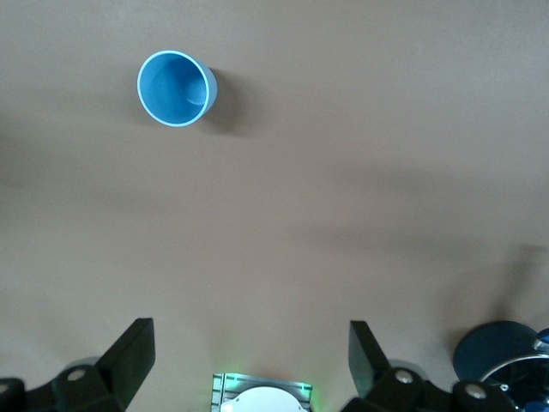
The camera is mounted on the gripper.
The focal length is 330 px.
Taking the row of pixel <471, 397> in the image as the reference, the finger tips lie above it.
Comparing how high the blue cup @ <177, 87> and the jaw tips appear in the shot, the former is higher.
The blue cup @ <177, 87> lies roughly 377 mm from the fingertips.
